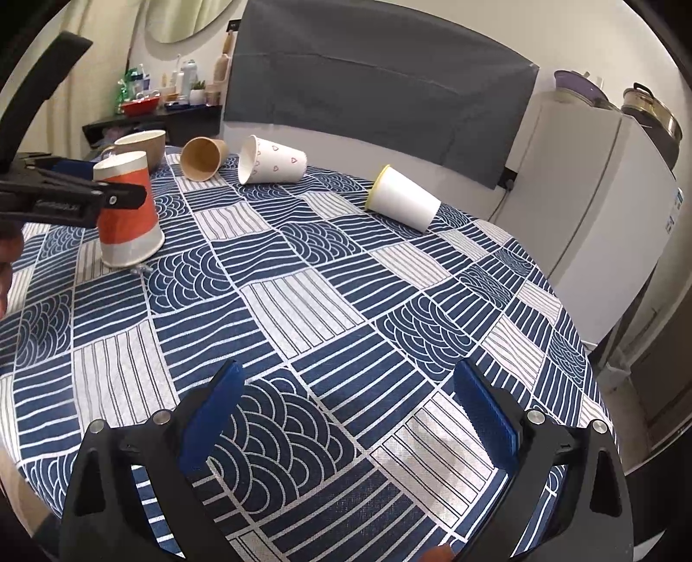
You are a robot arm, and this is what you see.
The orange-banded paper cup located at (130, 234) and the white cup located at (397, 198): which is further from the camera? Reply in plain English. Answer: Of the orange-banded paper cup located at (130, 234) and the white cup located at (397, 198), the one sitting further away is the white cup.
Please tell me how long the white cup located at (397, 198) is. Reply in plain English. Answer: At full length, the white cup located at (397, 198) measures close to 9.0 cm.
